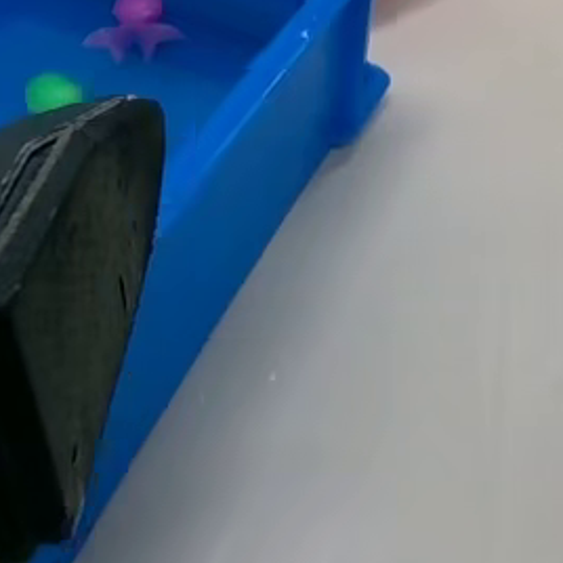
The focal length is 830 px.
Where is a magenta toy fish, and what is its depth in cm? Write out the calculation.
Location: (137, 11)
Opposite edges: (101, 47), (163, 8)
Span in pixels = sqrt((163 - 101)^2 + (47 - 8)^2) = 73 px
Real span: about 2.9 cm
Distance = focal length * real span / span in pixels = 830 * 2.9 / 73 = 33.0 cm
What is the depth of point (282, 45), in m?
0.221
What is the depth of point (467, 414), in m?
0.241
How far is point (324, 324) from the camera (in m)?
0.258
